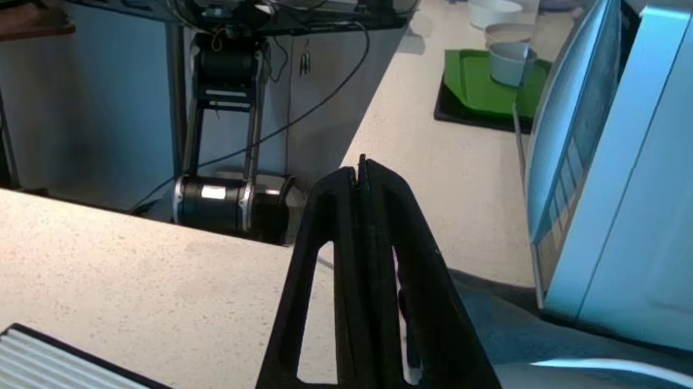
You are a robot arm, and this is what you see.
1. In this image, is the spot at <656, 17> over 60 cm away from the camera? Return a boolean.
false
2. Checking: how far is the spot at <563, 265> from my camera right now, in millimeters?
521 mm
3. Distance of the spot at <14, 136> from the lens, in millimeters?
1902 mm
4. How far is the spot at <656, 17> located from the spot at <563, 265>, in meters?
0.199 m
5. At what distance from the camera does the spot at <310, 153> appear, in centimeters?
175.6 cm
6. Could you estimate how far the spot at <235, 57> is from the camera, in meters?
1.357 m
